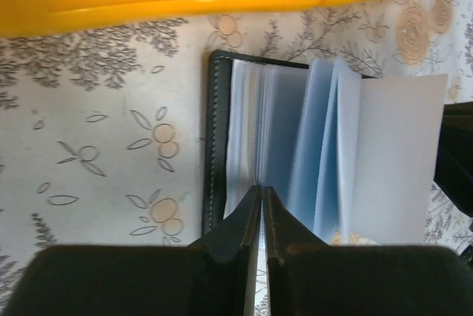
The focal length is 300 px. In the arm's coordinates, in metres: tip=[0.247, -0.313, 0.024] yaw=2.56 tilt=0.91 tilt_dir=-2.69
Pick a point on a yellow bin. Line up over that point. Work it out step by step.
Yellow bin: at (21, 10)
Where the gripper would land: (246, 183)
Gap right in the picture ≈ -0.088 m
Gap up in the picture ≈ 0.065 m
Picture right, in the arm's axes = (cos(yaw), sin(yaw)) = (cos(2.56), sin(2.56)) = (-0.836, 0.549)
Picture up, in the arm's axes = (-sin(yaw), cos(yaw)) = (-0.549, -0.836)
Move = gap right × picture right + gap up × picture up = -0.088 × (-0.836, 0.549) + 0.065 × (-0.549, -0.836) = (0.038, -0.103) m
Target = tip + move = (0.247, -0.313) + (0.038, -0.103) = (0.285, -0.416) m
Distance to move = √(0.038² + (-0.103)²) = 0.110 m
Lined up to begin with (within 0.02 m)? 0.110 ≥ 0.02, so no
